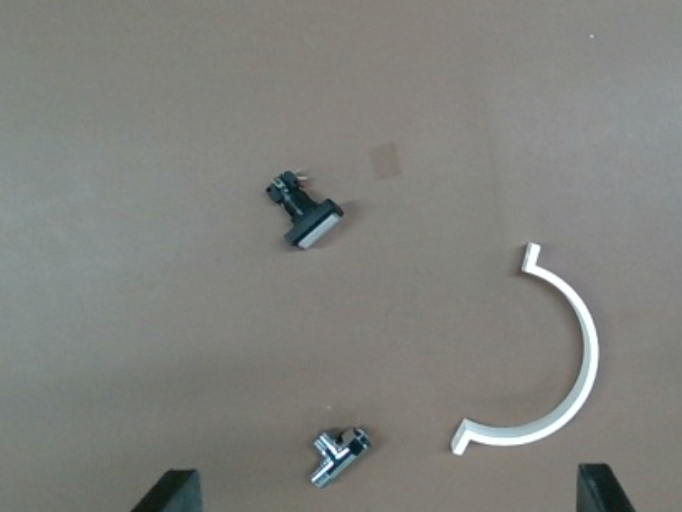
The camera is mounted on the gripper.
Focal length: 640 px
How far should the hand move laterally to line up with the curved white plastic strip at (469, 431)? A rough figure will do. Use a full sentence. Centering the tool tip on the curved white plastic strip at (469, 431) calls for a sideways translation of 4 centimetres right.
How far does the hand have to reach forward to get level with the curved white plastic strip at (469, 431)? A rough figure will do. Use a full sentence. Looking down the gripper's axis, the fingertips are behind the curved white plastic strip at (469, 431) by 38 centimetres.
